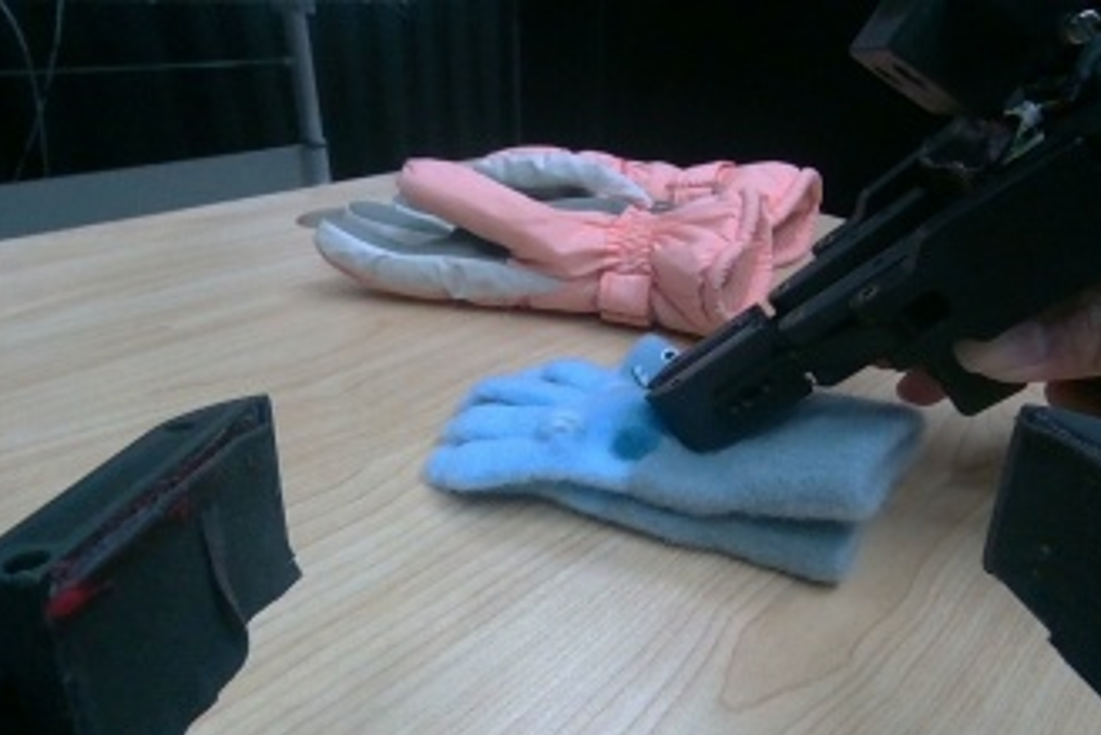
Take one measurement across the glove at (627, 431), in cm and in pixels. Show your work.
Real size: about 13.1 cm
Opposite edges: (472, 394), (883, 494)
Apparent size = sqrt((883 - 472)^2 + (494 - 394)^2) = 423 px
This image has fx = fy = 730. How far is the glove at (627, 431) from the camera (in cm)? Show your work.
Distance = focal length * real size / apparent size = 730 * 13.1 / 423 = 22.6 cm
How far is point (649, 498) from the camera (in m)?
0.200
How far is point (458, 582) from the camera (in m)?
0.187
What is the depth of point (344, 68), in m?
1.998
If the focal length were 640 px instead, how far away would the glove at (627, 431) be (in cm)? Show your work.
Distance = focal length * real size / apparent size = 640 * 13.1 / 423 = 19.8 cm
